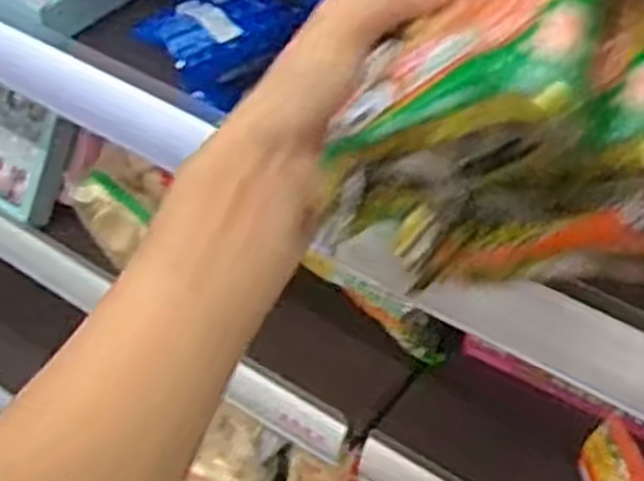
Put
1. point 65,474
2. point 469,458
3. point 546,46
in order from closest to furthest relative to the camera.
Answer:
point 546,46, point 65,474, point 469,458

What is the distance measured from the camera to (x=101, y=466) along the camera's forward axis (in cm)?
37.4

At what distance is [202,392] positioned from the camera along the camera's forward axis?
0.392 m

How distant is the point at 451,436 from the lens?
693 mm

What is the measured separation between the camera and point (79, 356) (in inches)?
15.28

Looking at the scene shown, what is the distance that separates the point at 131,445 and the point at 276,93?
0.522 ft

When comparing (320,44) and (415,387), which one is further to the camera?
(415,387)

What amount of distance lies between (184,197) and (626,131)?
0.608 feet

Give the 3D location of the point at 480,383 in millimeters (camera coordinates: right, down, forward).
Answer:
(123, 111, 695)

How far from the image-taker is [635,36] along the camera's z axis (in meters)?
0.318

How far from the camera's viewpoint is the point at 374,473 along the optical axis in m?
0.679

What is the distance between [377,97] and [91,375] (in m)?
0.166

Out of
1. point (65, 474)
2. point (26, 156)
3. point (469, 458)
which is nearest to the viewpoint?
point (65, 474)

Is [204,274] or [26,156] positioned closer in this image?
[204,274]

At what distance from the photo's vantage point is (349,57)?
37.6cm

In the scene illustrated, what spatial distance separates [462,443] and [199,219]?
37.8 centimetres

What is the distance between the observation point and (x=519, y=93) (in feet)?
0.934

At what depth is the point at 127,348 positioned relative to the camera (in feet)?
1.262

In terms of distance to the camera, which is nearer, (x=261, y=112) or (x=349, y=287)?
(x=261, y=112)

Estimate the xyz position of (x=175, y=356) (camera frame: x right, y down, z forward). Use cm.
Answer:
(-6.2, 4.9, 38.8)

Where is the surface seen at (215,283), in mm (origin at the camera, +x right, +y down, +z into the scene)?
(-45, 18, 389)

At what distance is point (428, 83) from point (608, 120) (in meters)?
0.062

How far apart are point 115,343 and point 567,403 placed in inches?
15.86
